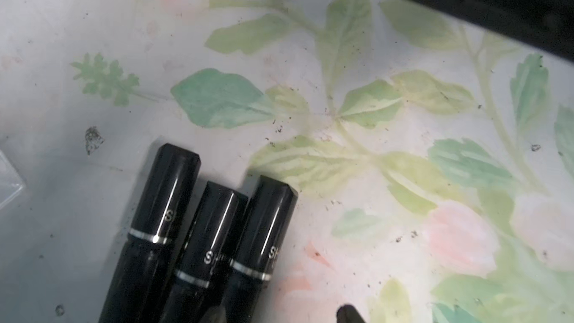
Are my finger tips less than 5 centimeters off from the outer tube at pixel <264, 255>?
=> Yes.
